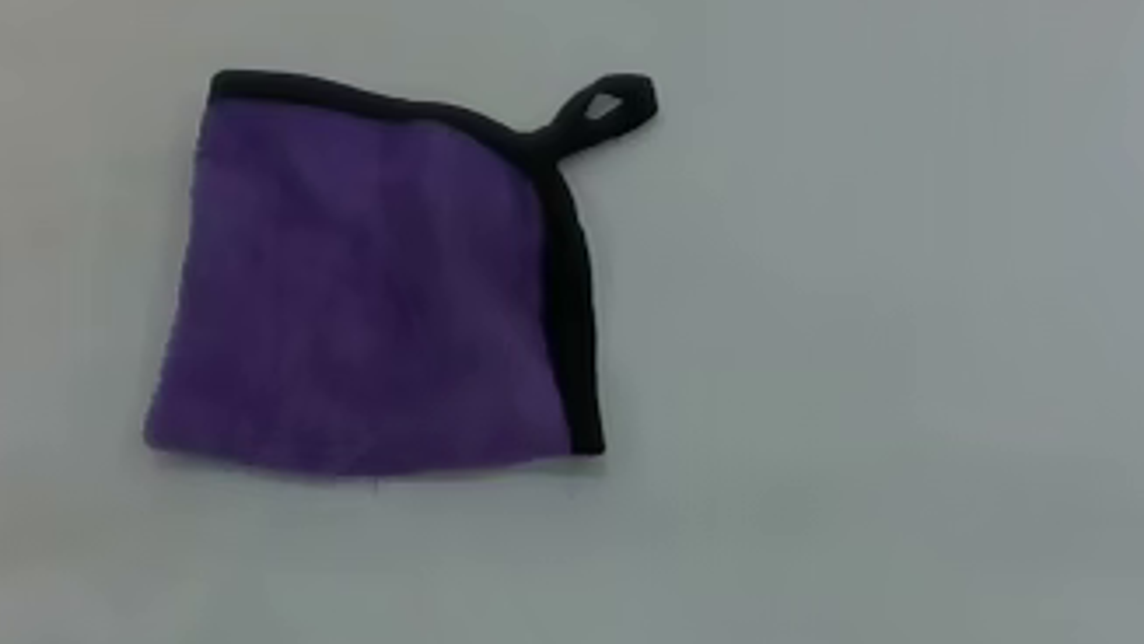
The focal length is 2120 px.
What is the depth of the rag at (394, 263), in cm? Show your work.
Physical size ≈ 11.2 cm
Edges: (190, 232), (594, 295)
Size in the image = sqrt((594 - 190)^2 + (295 - 232)^2) = 409 px
Distance from the camera = focal length * physical size / size in the image = 2120 * 11.2 / 409 = 58.1 cm
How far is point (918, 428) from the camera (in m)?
0.566
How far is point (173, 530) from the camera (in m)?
0.547
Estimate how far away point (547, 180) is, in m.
0.602
